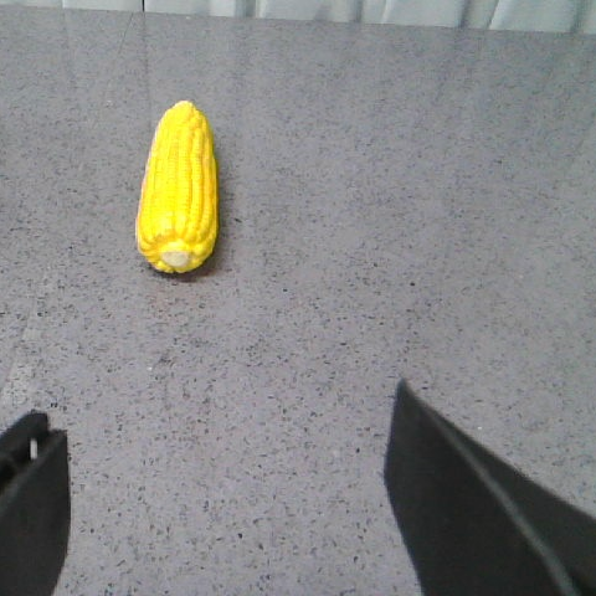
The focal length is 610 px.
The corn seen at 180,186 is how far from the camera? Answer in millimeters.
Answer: 390 millimeters
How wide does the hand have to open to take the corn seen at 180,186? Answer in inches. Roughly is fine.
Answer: 2 inches
